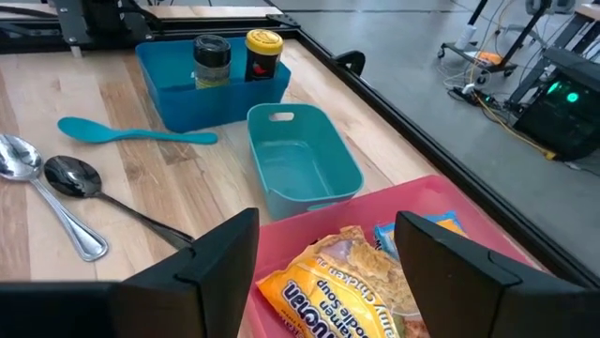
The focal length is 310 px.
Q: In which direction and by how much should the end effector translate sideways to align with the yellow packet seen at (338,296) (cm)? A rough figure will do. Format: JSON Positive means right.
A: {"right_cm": 2}
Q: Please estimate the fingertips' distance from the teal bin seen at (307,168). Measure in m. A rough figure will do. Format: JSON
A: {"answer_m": 0.29}
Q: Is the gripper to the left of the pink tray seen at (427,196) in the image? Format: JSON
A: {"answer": true}
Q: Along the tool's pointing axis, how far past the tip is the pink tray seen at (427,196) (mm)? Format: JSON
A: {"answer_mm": 223}
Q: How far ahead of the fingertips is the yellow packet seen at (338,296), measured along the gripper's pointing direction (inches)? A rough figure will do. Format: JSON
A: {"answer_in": 4}
